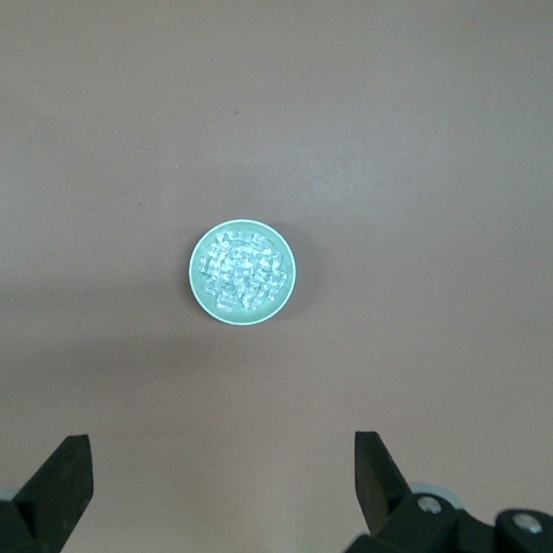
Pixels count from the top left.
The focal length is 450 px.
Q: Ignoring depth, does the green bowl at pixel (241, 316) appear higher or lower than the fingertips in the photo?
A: Higher.
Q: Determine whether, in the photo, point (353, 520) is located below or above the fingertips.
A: Below.
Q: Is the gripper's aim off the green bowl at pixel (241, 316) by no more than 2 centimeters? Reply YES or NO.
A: NO.
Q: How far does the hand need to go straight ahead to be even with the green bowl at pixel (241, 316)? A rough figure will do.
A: 17 inches.
